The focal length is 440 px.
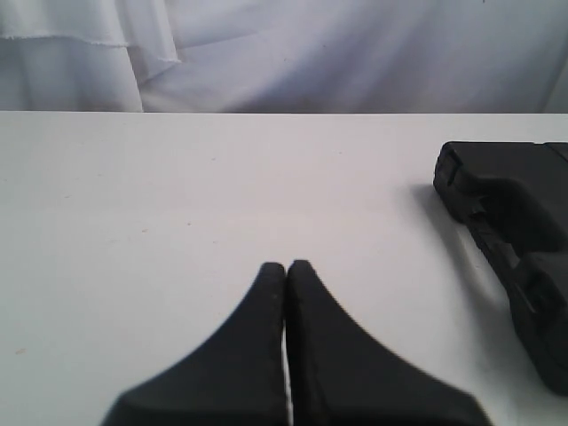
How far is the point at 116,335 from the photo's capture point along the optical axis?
1.064ft

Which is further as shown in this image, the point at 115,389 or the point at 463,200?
the point at 463,200

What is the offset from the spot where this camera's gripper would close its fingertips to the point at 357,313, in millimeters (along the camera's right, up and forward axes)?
(57, -62, 222)

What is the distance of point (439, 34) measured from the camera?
32.00 inches

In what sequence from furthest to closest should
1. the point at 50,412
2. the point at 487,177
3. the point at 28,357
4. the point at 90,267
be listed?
1. the point at 487,177
2. the point at 90,267
3. the point at 28,357
4. the point at 50,412

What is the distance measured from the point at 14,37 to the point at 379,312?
0.751 metres

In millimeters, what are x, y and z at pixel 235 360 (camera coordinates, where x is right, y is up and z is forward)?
(-7, -26, 68)

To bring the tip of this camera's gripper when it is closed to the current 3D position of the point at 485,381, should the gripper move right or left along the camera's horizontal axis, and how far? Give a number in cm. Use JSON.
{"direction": "right", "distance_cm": 13.4}

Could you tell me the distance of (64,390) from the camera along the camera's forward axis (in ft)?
0.942

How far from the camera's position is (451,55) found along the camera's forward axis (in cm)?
83.3

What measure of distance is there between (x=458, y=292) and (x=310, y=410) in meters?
0.337

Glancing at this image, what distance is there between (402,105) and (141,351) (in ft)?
2.402

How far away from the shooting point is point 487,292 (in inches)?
14.24

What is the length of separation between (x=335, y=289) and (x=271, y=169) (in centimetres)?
20.9

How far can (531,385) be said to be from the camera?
0.957 ft

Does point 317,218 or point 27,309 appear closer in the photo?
point 27,309

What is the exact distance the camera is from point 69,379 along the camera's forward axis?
0.966 feet

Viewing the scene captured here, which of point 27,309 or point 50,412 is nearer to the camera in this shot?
point 50,412

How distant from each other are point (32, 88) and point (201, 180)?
492mm

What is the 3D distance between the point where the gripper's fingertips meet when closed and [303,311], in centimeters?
3.2

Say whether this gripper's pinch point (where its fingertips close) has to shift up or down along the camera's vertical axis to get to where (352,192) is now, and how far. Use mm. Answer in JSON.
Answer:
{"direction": "up", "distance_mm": 33}

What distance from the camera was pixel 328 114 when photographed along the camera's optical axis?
67.1 cm

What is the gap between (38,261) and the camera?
391mm

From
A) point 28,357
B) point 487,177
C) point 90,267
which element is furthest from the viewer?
point 487,177

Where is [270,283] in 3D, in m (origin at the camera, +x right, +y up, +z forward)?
(-0.003, -0.021, 0.101)

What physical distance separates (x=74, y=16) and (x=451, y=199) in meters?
0.676

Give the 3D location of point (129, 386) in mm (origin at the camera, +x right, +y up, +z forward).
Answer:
(-101, -127, 290)
